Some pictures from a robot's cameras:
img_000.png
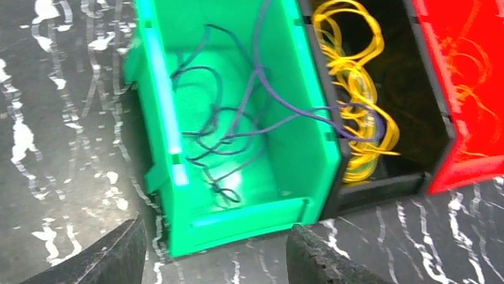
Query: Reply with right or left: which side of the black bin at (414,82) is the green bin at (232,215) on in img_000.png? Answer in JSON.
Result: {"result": "left"}
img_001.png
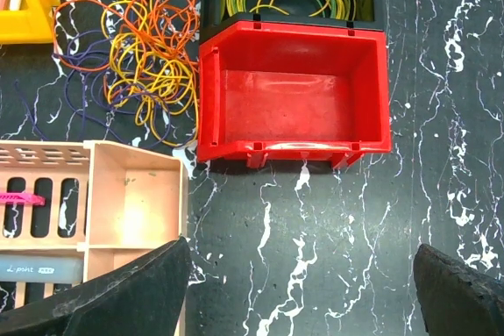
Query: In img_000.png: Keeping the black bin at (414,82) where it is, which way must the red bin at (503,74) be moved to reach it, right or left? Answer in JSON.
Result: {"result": "left"}
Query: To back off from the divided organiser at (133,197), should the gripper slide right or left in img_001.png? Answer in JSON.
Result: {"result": "right"}
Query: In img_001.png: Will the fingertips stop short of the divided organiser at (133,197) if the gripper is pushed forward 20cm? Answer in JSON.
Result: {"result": false}
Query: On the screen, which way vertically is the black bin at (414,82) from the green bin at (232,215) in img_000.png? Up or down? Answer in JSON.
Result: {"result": "up"}
